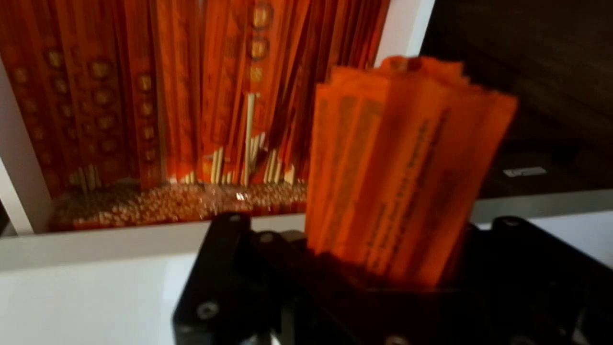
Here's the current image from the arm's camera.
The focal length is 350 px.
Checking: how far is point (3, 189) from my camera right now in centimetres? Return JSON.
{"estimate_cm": 28.3}
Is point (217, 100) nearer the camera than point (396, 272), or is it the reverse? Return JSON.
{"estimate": "point (396, 272)"}
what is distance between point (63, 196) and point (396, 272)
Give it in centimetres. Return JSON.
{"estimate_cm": 38.1}
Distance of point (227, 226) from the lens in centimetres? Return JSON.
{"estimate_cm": 12.6}
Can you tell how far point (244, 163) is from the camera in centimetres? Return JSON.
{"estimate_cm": 40.2}
